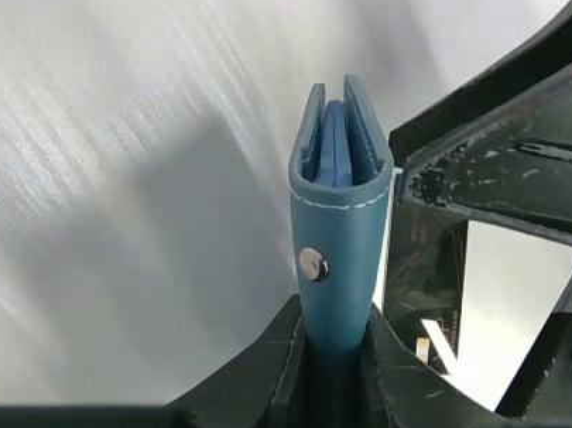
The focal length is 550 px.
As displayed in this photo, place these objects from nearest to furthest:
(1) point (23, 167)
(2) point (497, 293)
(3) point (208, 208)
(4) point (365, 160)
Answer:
(4) point (365, 160)
(1) point (23, 167)
(3) point (208, 208)
(2) point (497, 293)

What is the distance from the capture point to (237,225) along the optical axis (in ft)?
0.608

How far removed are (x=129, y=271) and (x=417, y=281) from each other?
128mm

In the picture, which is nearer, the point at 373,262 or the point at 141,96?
the point at 373,262

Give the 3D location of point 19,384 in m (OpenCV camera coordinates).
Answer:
(-0.069, 0.044, 0.145)

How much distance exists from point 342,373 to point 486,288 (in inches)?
7.19

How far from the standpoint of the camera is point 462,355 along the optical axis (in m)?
0.257

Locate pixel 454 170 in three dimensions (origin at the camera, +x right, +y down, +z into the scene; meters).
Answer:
(0.048, -0.012, 0.154)

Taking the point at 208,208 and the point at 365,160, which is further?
the point at 208,208

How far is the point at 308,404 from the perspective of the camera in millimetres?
116

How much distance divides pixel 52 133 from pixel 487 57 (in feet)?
0.702

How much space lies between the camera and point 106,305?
159mm

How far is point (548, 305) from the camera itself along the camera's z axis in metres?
0.308

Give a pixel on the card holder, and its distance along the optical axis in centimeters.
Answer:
(335, 235), 9.5 centimeters

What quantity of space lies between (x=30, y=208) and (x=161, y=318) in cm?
4.8

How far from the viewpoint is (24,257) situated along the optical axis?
0.147 meters

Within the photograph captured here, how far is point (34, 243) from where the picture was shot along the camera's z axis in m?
0.149

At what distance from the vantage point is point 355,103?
0.126 m
